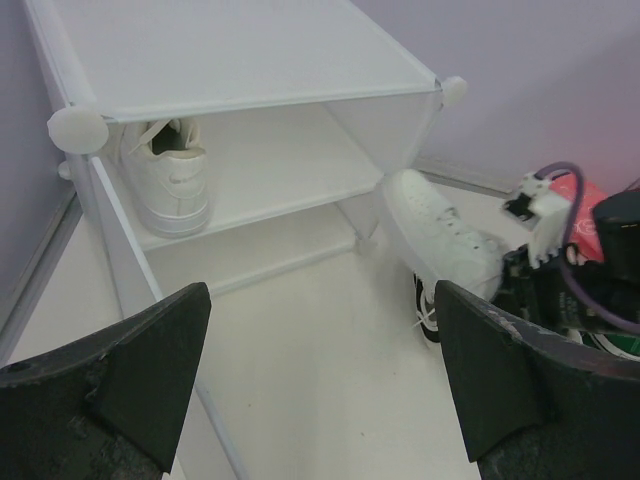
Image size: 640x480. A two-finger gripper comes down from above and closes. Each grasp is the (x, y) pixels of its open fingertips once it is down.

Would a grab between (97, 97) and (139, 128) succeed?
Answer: No

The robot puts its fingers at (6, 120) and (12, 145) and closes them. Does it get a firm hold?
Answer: No

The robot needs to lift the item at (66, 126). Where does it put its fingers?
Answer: [[75, 102], [89, 151]]

